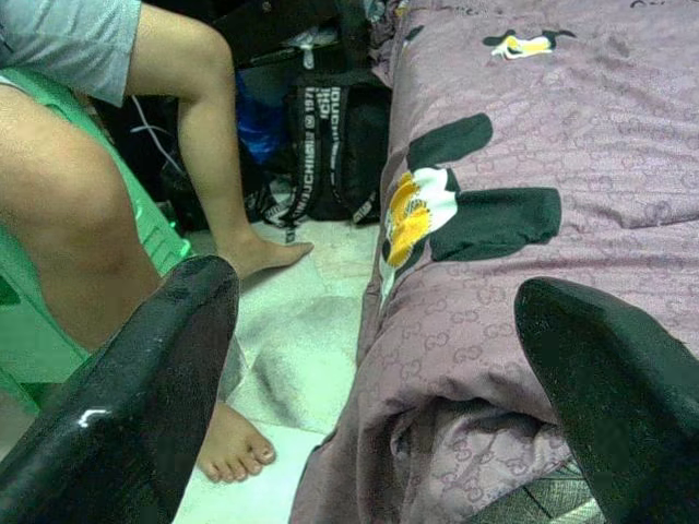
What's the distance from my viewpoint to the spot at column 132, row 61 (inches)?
28.5 inches
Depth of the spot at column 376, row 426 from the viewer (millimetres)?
273 millimetres
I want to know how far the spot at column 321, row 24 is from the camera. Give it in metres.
1.042 metres
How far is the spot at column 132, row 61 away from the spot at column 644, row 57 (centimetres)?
74.0 centimetres
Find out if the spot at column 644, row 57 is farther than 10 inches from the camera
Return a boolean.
true
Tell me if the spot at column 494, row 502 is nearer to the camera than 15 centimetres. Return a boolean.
false
